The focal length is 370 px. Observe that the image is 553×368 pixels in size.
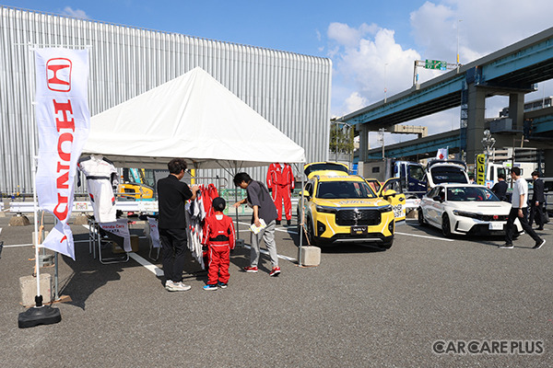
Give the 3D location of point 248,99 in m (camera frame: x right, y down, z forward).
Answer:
(-2.55, -7.66, 33.84)

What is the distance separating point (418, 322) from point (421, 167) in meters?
20.6

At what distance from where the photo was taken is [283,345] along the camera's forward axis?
3.67 meters

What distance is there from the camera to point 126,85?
30.6 metres

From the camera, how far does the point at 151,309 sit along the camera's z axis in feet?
15.5

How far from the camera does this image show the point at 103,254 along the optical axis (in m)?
8.29

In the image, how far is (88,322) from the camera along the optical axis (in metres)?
4.28

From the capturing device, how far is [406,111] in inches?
2549

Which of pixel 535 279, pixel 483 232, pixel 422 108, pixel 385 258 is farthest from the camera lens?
pixel 422 108

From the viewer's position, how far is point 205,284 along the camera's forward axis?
570cm

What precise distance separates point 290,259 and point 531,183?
18.4 m

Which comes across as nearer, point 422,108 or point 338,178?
point 338,178

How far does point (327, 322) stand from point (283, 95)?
3223cm

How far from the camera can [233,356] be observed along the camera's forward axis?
3.44 metres

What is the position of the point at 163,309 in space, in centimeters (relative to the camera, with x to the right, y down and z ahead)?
(-143, 159, 472)

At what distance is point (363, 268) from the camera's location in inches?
276

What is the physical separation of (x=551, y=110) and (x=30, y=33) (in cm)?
5465

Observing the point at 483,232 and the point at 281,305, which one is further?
the point at 483,232

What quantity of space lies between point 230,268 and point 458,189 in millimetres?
8074

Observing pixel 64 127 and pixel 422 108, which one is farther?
pixel 422 108

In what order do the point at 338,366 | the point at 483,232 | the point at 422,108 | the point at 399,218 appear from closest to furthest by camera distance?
1. the point at 338,366
2. the point at 483,232
3. the point at 399,218
4. the point at 422,108

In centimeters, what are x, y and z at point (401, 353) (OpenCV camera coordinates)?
(117, 159, 349)

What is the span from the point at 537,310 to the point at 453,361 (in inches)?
82.1
